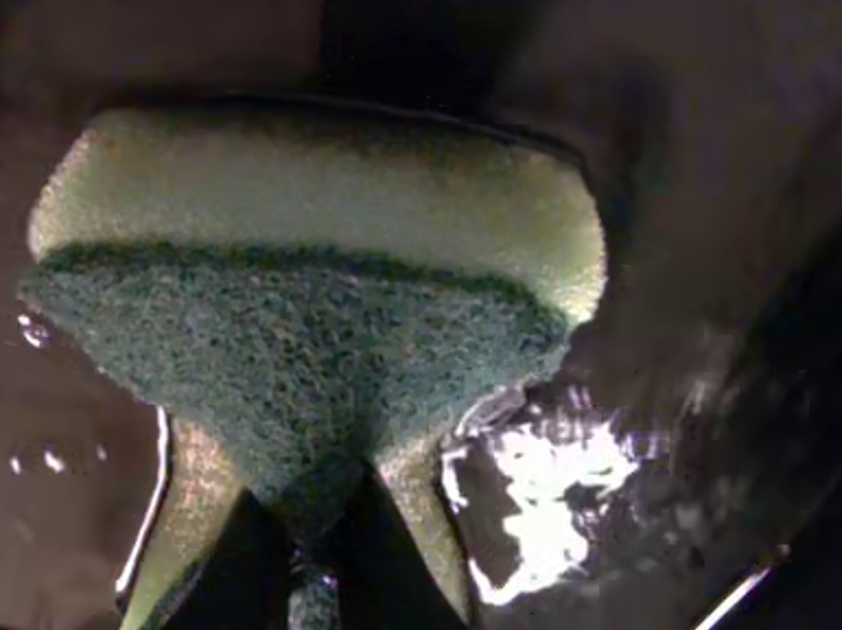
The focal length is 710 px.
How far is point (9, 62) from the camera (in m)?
0.088
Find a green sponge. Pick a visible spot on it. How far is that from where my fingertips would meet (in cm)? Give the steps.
Where the fingertips would meet: pixel (314, 491), depth: about 9.5 cm
Green sponge: pixel (316, 272), depth: about 7.5 cm
Forward = object depth - fingertip depth = 7.5 - 9.5 = -2.0 cm
Right of the fingertips: about 0.0 cm
Down from the fingertips: about -3.0 cm
Straight-line distance = sqrt(forward^2 + right^2 + down^2) = sqrt((-2.0)^2 + 0.0^2 + (-3.0)^2) = 3.6 cm
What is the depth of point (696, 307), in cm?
9.3
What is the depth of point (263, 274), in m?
0.075
